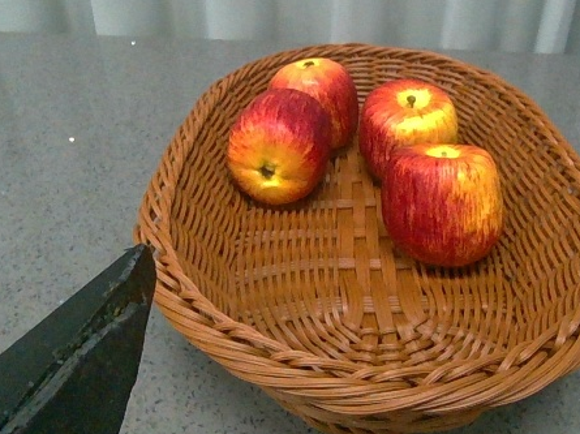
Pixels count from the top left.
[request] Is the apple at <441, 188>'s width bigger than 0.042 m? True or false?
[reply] true
